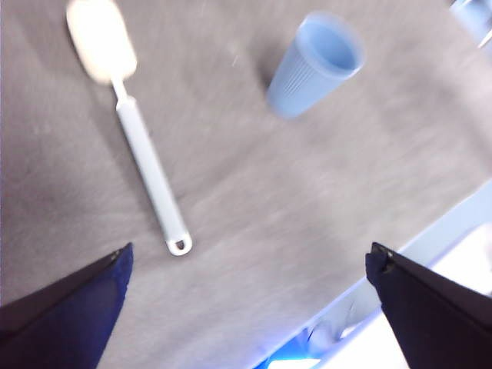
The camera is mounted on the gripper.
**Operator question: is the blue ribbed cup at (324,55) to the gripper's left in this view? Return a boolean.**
false

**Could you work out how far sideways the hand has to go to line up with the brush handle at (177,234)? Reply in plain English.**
Maybe 7.1 cm to the left.

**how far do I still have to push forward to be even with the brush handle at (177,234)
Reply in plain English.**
Still 18.0 cm.

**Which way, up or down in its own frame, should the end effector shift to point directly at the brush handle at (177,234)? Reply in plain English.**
It's down.

